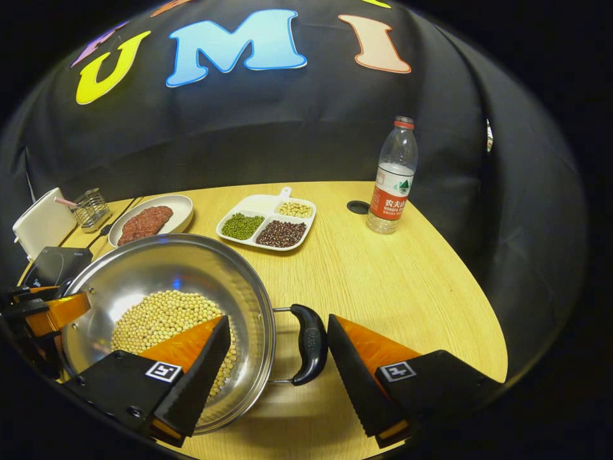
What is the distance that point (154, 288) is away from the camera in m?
0.214

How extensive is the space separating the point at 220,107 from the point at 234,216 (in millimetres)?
324

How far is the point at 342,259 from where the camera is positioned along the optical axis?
30.7 centimetres

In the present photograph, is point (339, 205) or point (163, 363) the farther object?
point (339, 205)

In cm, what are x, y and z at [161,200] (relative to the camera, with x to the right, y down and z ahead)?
(-34.6, -8.5, 40.0)

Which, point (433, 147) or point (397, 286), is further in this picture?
point (433, 147)

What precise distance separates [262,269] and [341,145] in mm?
418

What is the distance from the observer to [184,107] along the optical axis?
36.4 cm

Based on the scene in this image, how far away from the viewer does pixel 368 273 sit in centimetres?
28.5

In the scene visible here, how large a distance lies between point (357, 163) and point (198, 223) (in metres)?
0.444

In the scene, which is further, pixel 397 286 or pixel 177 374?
pixel 397 286

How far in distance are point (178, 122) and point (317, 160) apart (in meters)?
0.393

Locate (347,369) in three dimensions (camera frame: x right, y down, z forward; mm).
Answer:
(27, 89, 90)

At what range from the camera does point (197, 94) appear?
351mm

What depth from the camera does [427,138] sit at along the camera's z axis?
1.599 feet

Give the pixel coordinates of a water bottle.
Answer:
(394, 179)

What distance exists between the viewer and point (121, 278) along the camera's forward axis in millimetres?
190

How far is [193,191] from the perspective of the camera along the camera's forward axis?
496 millimetres
